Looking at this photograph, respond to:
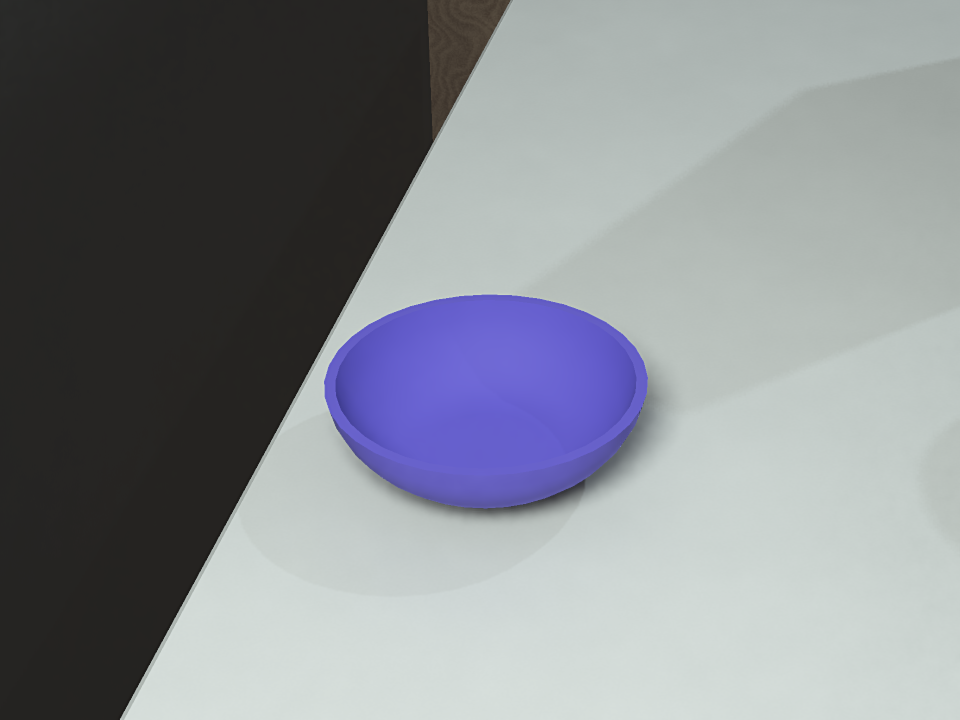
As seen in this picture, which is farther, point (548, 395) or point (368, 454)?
point (548, 395)

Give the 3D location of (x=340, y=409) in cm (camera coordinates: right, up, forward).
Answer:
(-3.6, -1.3, 54.4)

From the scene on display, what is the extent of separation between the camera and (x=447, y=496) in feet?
1.733

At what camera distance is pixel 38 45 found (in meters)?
0.721

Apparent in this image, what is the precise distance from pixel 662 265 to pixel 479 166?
0.291 ft

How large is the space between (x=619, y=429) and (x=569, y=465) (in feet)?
0.061

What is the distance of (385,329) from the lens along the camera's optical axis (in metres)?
0.579

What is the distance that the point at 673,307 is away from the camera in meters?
0.631

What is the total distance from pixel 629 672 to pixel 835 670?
49 mm

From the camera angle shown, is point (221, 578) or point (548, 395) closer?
point (221, 578)

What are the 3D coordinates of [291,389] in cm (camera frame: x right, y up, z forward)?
(-9.5, -1.5, 105.8)

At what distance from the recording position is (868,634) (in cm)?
50.5

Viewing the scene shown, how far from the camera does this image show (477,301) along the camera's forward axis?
23.13 inches

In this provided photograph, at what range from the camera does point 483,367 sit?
589 millimetres

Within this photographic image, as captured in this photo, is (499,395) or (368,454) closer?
(368,454)

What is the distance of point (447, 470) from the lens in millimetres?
520

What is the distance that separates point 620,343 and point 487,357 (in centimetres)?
4.3

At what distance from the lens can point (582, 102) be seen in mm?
748

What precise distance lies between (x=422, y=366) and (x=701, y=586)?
0.111 meters

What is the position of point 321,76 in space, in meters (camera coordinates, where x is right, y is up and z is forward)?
(-0.080, 0.143, 1.050)

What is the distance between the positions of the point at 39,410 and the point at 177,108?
0.535ft
